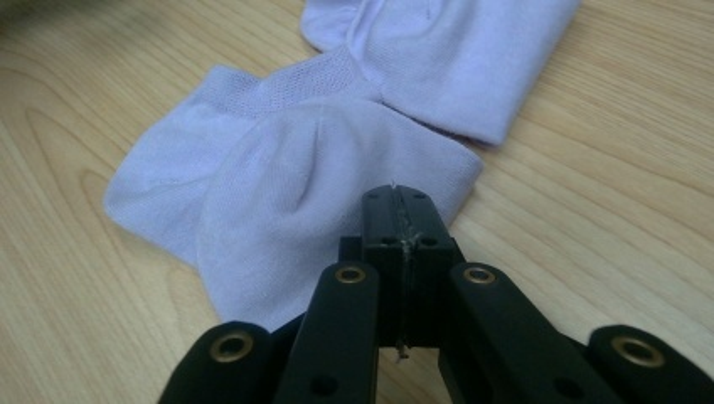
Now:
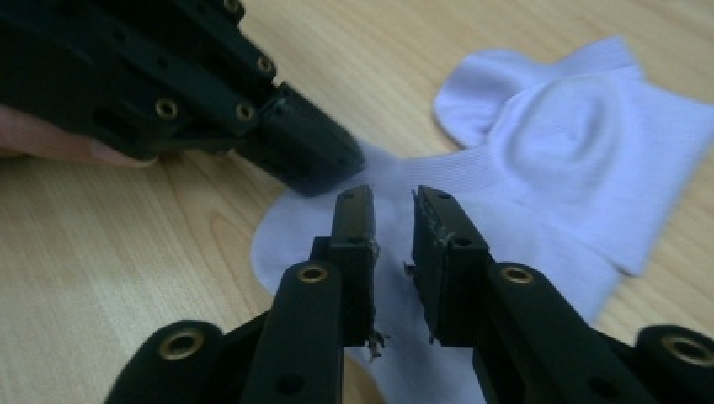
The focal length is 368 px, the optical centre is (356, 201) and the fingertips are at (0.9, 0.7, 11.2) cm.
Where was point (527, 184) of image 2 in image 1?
[380, 72]
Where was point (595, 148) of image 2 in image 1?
[450, 20]
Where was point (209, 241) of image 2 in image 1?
[79, 196]
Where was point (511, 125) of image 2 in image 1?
[370, 21]
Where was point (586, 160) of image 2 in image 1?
[441, 34]
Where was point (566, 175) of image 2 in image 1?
[420, 54]
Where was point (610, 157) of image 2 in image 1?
[466, 24]
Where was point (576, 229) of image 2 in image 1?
[435, 109]
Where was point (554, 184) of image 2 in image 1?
[405, 65]
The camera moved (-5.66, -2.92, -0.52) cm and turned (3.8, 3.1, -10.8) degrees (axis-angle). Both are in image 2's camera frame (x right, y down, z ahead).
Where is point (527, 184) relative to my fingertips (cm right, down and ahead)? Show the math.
Match in image 1: (380, 72)
Lens distortion: small
With the camera's turn undone = (380, 72) rotated by (-3.8, -3.1, 10.8) degrees = (381, 104)
Parallax in x = 381 - 527 = -146 px
Pixels from centre = 381 - 356 = 25 px
Depth = (focal length * move right - pixels from centre * move ahead) / parallax = (368 * (-5.66) - 25 * (-0.52)) / (-146) = (-2082.88 - (-13)) / (-146) = -2069.88 / (-146) = 14.2 cm
Right of the camera = (x - centre x) * depth / focal length = (527 - 356) * 14.2 / 368 = 6.6 cm
Down from the camera = (y - centre y) * depth / focal length = (184 - 201) * 14.2 / 368 = -0.7 cm
Offset = (right, down, depth) - fingertips = (6.6, -0.7, 14.2) - (0.9, 0.7, 11.2) = (5.7, -1.4, 3.0) cm
Between the fingers? no
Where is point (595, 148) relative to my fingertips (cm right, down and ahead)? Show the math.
Match in image 1: (450, 20)
Lens distortion: small
With the camera's turn undone = (450, 20) rotated by (-3.8, -3.1, 10.8) degrees = (455, 69)
Parallax in x = 455 - 595 = -140 px
Pixels from centre = 455 - 356 = 99 px
Depth = (focal length * move right - pixels from centre * move ahead) / parallax = (368 * (-5.66) - 99 * (-0.52)) / (-140) = (-2082.88 - (-51.48)) / (-140) = -2031.4 / (-140) = 14.5 cm
Right of the camera = (x - centre x) * depth / focal length = (595 - 356) * 14.5 / 368 = 9.4 cm
Down from the camera = (y - centre y) * depth / focal length = (148 - 201) * 14.5 / 368 = -2.1 cm
Offset = (right, down, depth) - fingertips = (9.4, -2.1, 14.5) - (0.9, 0.7, 11.2) = (8.5, -2.8, 3.3) cm
Between the fingers? no
